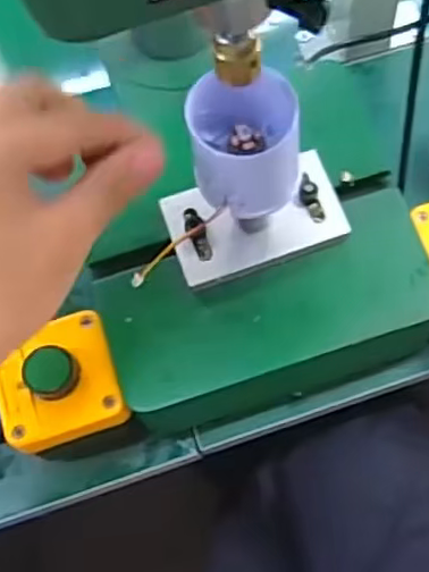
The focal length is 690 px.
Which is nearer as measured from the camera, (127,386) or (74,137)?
(74,137)

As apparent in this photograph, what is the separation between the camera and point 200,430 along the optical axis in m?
0.436

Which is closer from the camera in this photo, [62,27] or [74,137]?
[62,27]

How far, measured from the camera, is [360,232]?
0.401 metres

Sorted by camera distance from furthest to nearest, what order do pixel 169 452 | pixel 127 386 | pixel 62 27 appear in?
pixel 169 452 > pixel 127 386 > pixel 62 27

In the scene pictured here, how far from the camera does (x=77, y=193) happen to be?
0.297m

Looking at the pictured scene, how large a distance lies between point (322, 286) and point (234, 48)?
15.5cm

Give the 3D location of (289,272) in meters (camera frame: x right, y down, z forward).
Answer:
(0.044, -0.007, 0.401)

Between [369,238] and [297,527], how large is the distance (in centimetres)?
23.0

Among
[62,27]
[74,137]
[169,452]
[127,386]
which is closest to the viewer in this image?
[62,27]

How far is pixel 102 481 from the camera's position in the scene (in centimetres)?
44.0

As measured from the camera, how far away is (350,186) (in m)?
0.418

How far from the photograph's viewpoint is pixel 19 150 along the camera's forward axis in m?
0.279

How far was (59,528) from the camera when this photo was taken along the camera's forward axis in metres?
1.056

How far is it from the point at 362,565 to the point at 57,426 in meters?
0.231

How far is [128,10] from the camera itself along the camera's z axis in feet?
0.557

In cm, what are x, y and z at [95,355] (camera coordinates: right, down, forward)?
(-6.6, 4.1, 40.3)

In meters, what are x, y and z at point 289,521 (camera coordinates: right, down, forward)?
(0.057, 0.178, 0.503)

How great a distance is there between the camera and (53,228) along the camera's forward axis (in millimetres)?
290

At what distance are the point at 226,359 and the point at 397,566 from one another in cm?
20.0

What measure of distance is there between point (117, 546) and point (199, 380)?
772 mm

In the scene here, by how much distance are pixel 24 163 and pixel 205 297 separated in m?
0.146
